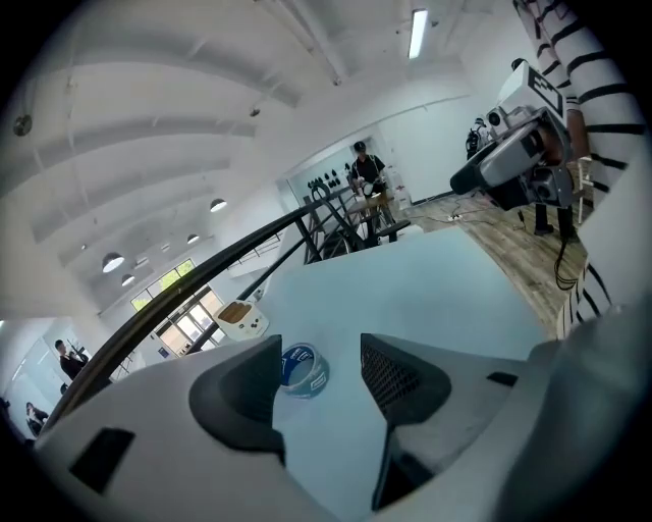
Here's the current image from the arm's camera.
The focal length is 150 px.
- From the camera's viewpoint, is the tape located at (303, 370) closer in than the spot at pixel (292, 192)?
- yes
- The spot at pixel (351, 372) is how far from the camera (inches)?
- 8.8in
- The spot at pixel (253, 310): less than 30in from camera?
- yes
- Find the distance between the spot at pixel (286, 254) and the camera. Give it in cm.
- 106.0cm
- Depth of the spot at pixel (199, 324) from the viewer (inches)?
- 193.5in
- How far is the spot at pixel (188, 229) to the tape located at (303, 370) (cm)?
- 716.2cm
